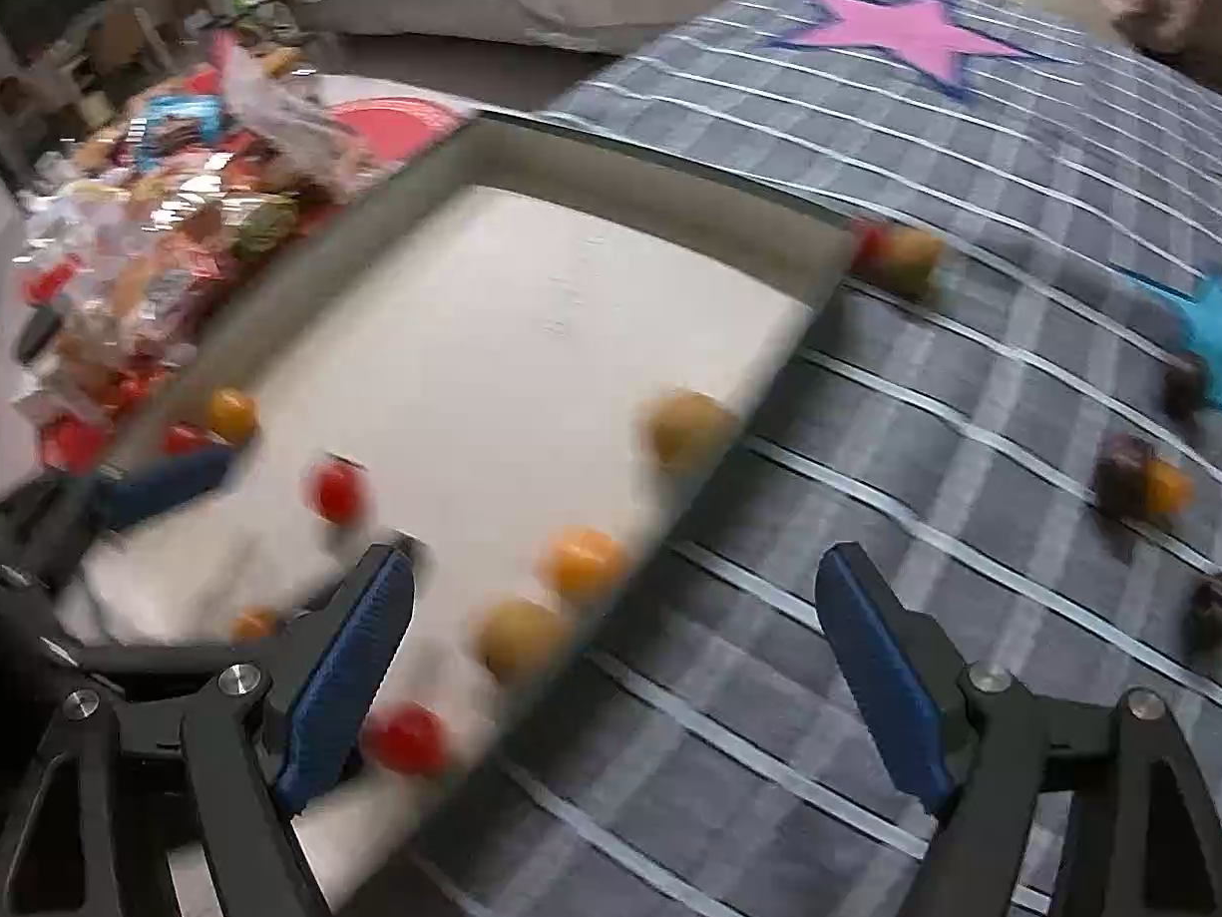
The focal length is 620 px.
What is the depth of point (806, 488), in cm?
18.6
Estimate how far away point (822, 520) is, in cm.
17.9
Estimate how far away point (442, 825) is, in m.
0.141
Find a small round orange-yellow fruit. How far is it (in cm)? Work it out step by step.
Pixel: (586, 564)
Edges: (555, 590), (610, 536)
Apparent size = √((610 − 555)² + (590 − 536)²) = 77 px
Actual size ≈ 2.2 cm
Distance from the camera = focal length × actual size ÷ apparent size = 620 × 2.2 ÷ 77 = 17.7 cm
